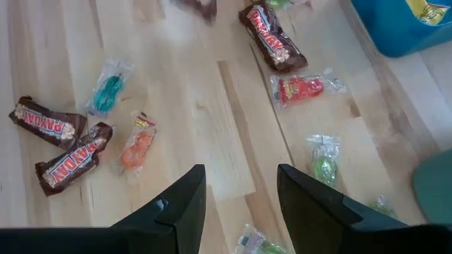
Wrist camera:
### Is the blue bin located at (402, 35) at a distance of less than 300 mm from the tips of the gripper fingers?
Yep

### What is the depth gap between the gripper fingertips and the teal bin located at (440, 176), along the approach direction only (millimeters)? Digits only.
77

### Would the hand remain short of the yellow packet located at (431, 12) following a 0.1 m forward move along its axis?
Yep

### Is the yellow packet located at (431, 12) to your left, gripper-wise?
Nope

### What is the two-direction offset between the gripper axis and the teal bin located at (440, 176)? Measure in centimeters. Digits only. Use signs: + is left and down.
[-16.3, 4.3]

